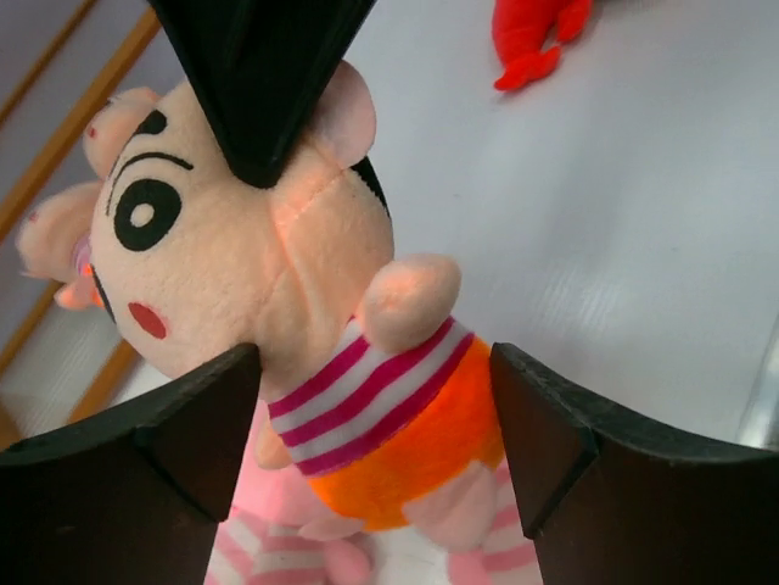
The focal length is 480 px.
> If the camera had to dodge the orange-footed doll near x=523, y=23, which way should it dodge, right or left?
left
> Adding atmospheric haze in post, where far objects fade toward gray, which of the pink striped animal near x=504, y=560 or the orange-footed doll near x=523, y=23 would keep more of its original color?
the pink striped animal
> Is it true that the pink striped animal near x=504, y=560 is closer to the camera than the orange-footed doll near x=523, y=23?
yes
